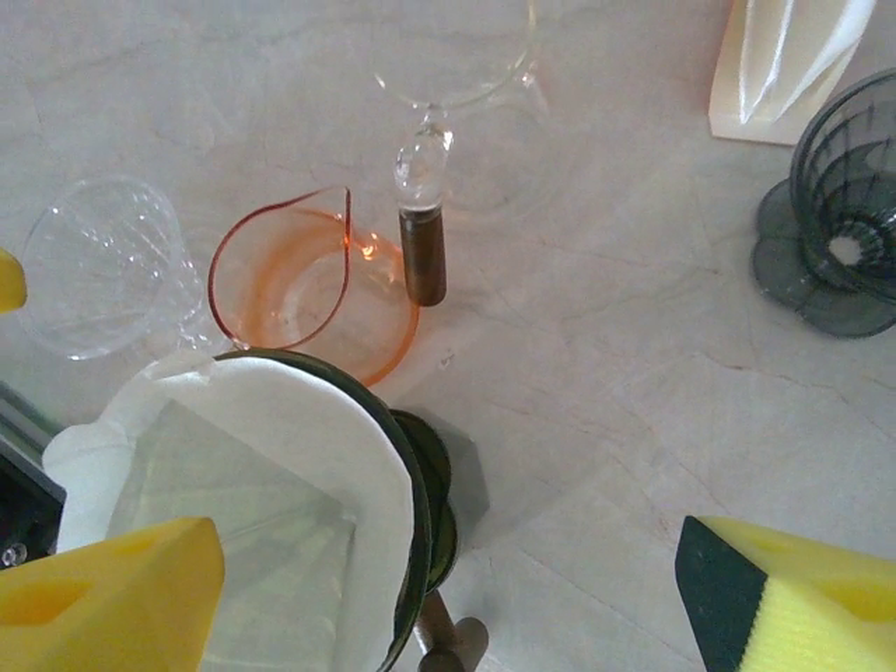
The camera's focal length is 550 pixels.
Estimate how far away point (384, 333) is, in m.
0.339
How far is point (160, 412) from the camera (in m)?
0.164
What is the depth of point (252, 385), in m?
0.157
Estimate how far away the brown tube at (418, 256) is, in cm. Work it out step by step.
Physical size ≈ 2.0 cm
Endpoints: (403, 258), (444, 255)
Size in the image = √((444 - 403)² + (258 - 255)²) = 41 px
Depth = focal length · physical size / size in the image = 550 · 2.0 / 41 = 26.8 cm
